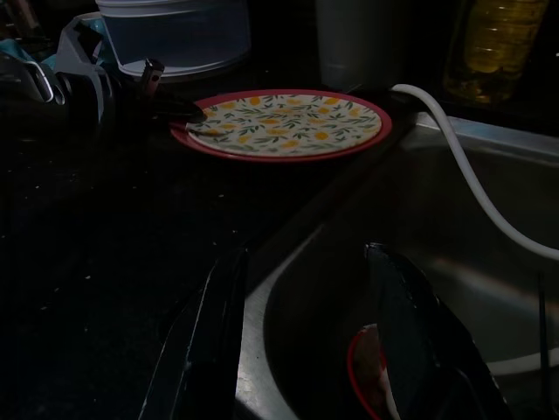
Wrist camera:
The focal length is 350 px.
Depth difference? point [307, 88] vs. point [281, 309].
about 221 millimetres
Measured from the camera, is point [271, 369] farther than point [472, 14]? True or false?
false
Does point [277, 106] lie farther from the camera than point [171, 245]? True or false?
true
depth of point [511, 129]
about 377 millimetres
